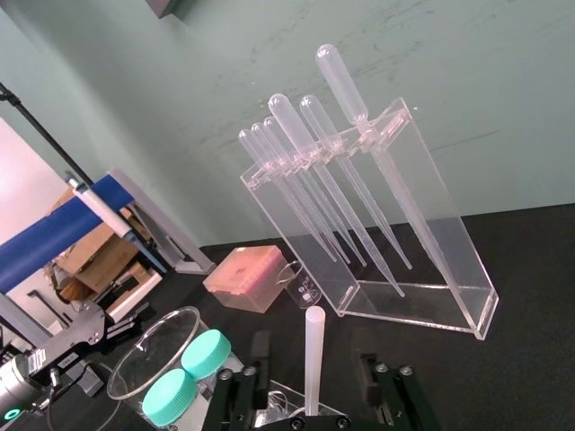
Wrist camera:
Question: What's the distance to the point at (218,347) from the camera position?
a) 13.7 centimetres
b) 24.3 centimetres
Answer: b

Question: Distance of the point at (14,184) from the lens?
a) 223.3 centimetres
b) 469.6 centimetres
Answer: a

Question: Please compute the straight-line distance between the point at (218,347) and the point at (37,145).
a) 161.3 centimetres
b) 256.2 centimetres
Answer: b

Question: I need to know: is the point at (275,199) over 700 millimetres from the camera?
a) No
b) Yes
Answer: a

